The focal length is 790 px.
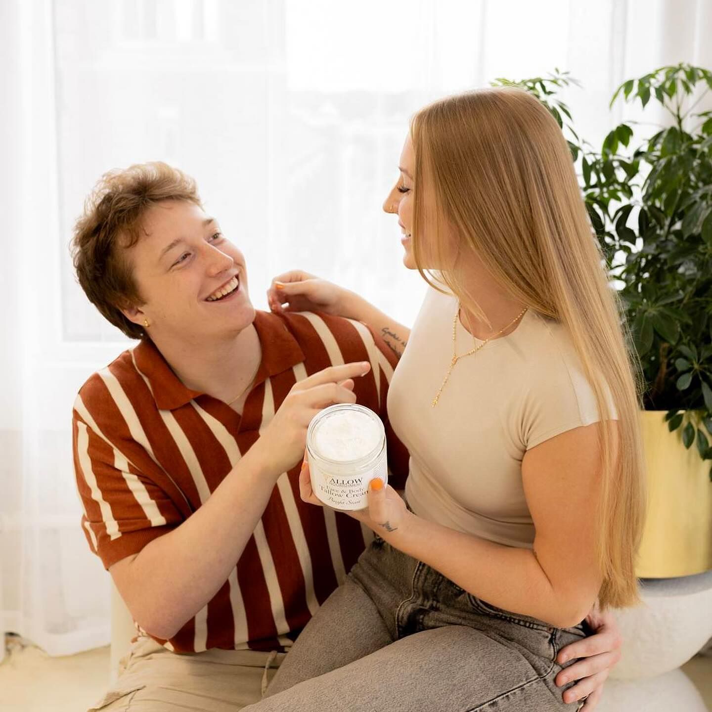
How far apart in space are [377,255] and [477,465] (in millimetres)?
1089

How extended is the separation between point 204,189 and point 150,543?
1075mm

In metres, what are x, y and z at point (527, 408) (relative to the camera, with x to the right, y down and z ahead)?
(0.22, 0.07, 1.00)

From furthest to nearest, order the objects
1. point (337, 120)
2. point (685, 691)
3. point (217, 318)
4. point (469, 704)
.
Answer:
1. point (337, 120)
2. point (685, 691)
3. point (217, 318)
4. point (469, 704)

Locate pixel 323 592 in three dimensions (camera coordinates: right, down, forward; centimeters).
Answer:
(-6, 43, 144)

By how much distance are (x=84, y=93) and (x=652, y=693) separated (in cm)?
189

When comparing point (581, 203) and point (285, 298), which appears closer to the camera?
point (581, 203)

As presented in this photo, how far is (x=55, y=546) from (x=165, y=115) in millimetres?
1191

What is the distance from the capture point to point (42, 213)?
79.3 inches

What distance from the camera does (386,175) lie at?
80.5 inches

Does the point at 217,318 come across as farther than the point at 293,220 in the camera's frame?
No

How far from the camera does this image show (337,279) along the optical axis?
2096 millimetres

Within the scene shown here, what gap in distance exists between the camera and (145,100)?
1.97 meters

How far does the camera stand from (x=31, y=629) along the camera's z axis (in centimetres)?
221

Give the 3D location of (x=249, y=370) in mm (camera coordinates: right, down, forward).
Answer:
(-191, 26, 1415)

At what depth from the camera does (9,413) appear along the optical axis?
2074mm

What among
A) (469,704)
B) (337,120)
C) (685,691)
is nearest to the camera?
(469,704)

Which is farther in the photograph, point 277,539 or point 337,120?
point 337,120

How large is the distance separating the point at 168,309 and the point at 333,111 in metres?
0.91

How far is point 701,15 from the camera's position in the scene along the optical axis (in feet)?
6.37

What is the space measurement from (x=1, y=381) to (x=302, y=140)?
3.30 feet

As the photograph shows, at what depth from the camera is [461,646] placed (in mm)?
1062

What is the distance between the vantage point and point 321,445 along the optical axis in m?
0.95
